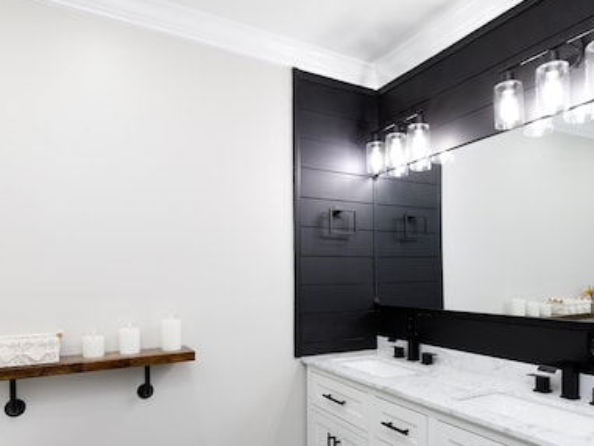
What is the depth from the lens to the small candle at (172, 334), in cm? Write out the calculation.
Edge pixels: (171, 316), (171, 351)
True span across the line of sight: about 15.9 cm
Apparent span = 351 - 316 = 35 px
Focal length: about 470 px
Depth = focal length * true span / apparent span = 470 * 15.9 / 35 = 213.5 cm
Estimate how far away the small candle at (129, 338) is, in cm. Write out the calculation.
Edge pixels: (130, 323), (130, 355)
True span across the line of sight: about 14.0 cm
Apparent span = 355 - 323 = 32 px
Depth = focal length * true span / apparent span = 470 * 14.0 / 32 = 205.6 cm
